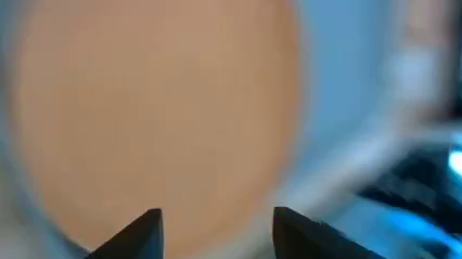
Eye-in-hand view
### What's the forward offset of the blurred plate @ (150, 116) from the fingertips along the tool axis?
Roughly 169 millimeters

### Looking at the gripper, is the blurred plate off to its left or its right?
Left

